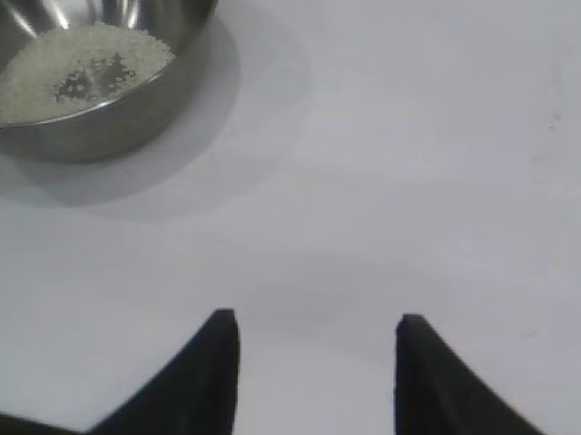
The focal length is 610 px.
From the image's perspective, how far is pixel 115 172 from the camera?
0.397m

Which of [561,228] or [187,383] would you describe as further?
[561,228]

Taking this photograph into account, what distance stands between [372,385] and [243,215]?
0.126 m

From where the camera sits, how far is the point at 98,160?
0.403 meters

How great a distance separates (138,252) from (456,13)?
0.942 feet

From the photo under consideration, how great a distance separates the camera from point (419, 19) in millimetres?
449

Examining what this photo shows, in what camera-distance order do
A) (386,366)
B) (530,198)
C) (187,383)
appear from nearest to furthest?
(187,383), (386,366), (530,198)

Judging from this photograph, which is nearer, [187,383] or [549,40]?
[187,383]

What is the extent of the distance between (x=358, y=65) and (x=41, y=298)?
0.831ft

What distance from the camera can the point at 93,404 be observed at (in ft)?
1.065

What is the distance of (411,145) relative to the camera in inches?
15.47

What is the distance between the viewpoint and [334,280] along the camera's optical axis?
34.9 cm

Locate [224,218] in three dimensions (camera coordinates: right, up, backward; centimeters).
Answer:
(-4.0, 0.0, -37.5)

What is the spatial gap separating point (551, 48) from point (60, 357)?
37.5 centimetres

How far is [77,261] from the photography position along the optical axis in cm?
36.7

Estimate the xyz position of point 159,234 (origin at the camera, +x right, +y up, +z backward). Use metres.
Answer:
(-0.078, -0.010, -0.372)

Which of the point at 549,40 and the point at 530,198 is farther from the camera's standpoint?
the point at 549,40

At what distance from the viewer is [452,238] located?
0.357m

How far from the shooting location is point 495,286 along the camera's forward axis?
13.41 inches

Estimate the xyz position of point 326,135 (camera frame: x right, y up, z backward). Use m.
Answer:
(0.024, 0.054, -0.401)

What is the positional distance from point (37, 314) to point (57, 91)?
0.158 metres

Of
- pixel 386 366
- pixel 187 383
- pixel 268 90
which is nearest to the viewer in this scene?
pixel 187 383

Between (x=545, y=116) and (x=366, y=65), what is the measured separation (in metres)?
0.127
